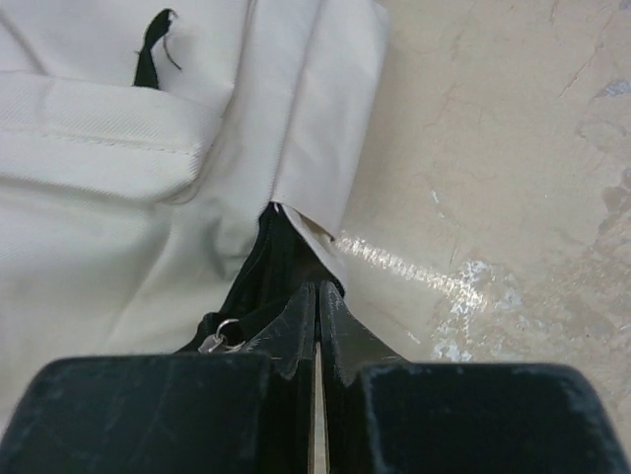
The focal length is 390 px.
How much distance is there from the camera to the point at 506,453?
1.14 inches

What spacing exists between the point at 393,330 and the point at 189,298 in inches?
5.64

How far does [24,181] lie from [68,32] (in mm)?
111

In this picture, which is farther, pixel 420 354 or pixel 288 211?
pixel 420 354

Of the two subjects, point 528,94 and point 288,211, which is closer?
point 288,211

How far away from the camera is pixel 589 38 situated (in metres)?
0.29

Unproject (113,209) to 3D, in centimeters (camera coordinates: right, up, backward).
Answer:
(-8.5, 1.3, -15.6)

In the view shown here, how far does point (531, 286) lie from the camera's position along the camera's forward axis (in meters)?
0.27

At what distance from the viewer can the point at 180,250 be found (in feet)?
0.56

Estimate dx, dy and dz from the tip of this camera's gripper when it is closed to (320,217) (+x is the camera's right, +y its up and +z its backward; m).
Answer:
(0.000, 0.030, -0.039)

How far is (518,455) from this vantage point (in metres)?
0.03

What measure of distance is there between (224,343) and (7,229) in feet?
0.31

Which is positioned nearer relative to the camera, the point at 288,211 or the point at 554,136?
the point at 288,211

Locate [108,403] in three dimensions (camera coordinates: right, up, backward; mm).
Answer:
(-18, -13, -31)

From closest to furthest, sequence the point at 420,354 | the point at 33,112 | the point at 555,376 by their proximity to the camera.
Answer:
the point at 555,376 < the point at 33,112 < the point at 420,354

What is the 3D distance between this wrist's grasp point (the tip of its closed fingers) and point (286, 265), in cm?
3.3

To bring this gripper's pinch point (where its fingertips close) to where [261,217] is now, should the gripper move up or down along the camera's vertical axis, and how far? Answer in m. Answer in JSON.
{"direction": "up", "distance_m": 0.030}

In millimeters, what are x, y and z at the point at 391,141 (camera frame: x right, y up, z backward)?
(49, 73, -278)

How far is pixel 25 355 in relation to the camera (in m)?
0.16

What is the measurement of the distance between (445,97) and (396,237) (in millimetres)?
110

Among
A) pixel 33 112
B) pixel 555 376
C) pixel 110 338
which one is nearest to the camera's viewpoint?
pixel 555 376

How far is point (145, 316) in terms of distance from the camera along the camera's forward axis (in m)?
0.17

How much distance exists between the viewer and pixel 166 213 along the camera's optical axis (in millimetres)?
164

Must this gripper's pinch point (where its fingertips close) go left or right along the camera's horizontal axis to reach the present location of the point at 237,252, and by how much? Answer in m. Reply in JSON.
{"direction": "left", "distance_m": 0.039}

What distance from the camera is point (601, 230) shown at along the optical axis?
0.889ft

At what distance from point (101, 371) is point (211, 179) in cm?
15.6

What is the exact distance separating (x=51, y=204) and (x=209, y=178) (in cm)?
6.3
